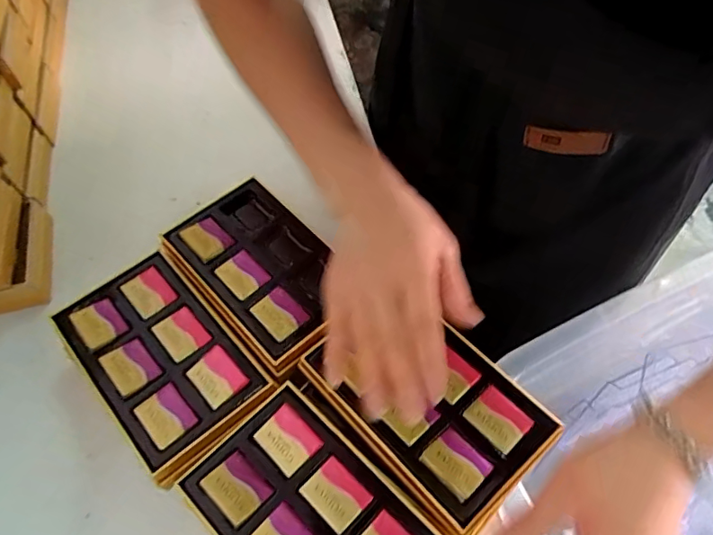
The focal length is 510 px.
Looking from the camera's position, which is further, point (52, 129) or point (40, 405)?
point (52, 129)

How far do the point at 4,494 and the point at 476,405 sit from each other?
37.2cm

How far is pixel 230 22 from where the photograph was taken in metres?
0.356

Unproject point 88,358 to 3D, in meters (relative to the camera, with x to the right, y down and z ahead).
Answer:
(-0.199, 0.068, 0.378)

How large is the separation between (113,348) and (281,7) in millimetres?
274

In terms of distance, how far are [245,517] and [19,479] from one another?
0.708 feet

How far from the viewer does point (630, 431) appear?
0.269 metres

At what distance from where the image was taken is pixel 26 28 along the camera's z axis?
1.977 ft

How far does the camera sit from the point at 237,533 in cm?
30.9

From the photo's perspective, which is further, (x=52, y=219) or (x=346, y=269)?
(x=52, y=219)

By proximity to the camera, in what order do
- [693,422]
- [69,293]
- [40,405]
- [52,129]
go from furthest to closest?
[52,129]
[69,293]
[40,405]
[693,422]

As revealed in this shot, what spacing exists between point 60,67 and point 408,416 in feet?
2.116

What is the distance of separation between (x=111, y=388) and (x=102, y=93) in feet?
1.484

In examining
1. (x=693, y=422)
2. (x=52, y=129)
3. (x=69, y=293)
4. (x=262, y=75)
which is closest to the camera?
(x=693, y=422)

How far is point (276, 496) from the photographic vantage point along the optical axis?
1.052ft

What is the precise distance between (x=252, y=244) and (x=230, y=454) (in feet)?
0.581

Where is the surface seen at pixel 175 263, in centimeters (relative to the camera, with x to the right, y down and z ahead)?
(-14.9, -0.2, 42.4)

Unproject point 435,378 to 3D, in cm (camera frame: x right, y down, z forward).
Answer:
(4.5, 6.4, 28.9)

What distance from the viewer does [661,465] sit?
0.256 m

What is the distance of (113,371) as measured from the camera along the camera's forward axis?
371mm

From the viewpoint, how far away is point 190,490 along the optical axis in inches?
12.79

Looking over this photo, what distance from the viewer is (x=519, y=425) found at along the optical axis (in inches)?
13.41

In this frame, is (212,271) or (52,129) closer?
(212,271)
